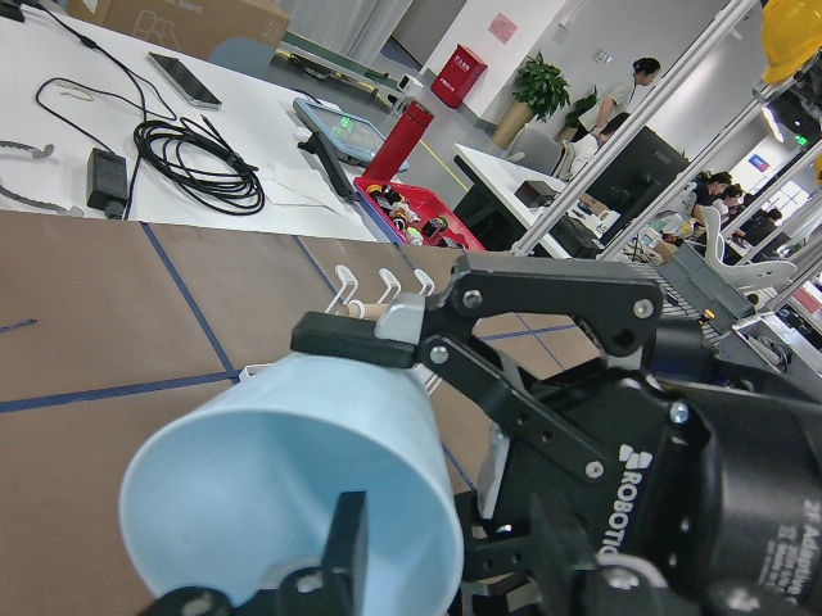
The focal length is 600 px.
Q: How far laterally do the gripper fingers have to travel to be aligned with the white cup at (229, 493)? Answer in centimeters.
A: Left by 6.8cm.
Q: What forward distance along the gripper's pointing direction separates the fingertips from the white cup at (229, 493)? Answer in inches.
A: 0.7in.
